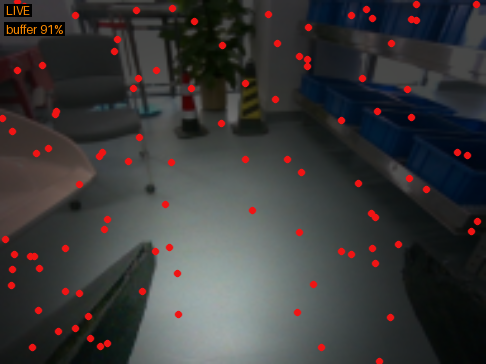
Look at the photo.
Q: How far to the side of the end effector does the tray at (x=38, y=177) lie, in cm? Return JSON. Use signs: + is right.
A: {"right_cm": -20.6}
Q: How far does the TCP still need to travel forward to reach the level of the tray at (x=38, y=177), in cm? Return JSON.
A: {"value_cm": 16.5}
